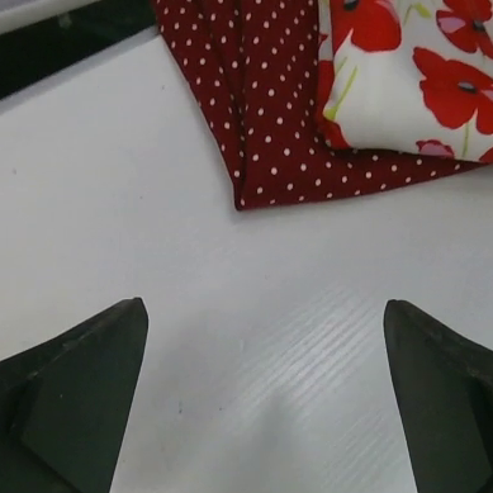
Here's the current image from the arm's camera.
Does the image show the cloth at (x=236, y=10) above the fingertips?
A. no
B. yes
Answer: B
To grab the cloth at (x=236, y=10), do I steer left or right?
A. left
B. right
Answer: A
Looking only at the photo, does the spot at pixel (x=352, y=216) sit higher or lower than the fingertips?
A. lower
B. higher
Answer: B
